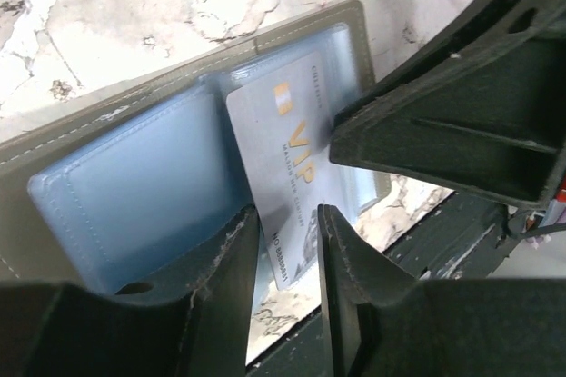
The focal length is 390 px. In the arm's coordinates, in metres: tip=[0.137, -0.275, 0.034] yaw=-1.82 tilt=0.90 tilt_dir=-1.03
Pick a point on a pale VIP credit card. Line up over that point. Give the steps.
Pale VIP credit card: at (280, 113)
Where the gripper would land: (271, 204)
Offset right in the image ≈ 0.004 m
Offset up in the image ≈ 0.035 m
Image right, in the arm's axes = (cos(yaw), sin(yaw)) = (cos(-1.82), sin(-1.82)) = (-0.247, -0.969)
Image up, in the arm's axes = (-sin(yaw), cos(yaw)) = (0.969, -0.247)
Move = offset right · image right + offset up · image up = 0.004 · (-0.247, -0.969) + 0.035 · (0.969, -0.247) = (0.033, -0.013) m
Goal = tip + move = (0.137, -0.275) + (0.033, -0.013) = (0.170, -0.288) m
Distance to move = √(0.033² + (-0.013)²) = 0.035 m
Lined up before moving (within 0.02 m)? 0.035 ≥ 0.02, so no
